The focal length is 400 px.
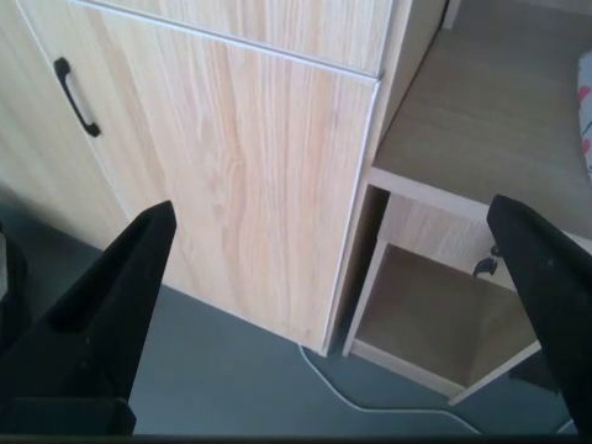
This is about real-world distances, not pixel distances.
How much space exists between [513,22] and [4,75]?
29.96 inches

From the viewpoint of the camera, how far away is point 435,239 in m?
0.503

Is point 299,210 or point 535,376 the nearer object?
point 299,210

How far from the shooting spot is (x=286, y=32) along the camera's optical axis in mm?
360

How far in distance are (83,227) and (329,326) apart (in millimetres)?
622

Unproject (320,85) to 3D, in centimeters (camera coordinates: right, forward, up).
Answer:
(2.4, 38.6, 12.7)

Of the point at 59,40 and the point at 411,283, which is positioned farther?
the point at 411,283

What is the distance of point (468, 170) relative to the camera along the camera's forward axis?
447 millimetres

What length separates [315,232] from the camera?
570 mm

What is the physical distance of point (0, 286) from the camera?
910 mm

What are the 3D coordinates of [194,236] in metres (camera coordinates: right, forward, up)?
(-0.177, 0.727, -0.026)

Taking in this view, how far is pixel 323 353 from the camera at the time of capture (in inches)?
37.25

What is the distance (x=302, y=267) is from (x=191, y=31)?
1.249ft

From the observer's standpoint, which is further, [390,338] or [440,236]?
[390,338]

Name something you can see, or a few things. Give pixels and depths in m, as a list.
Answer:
- cabinet [255, 185]: 0.541 m

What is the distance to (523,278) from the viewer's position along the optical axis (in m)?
0.109

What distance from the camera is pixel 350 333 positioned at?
0.870 m

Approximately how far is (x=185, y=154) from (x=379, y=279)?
385 mm
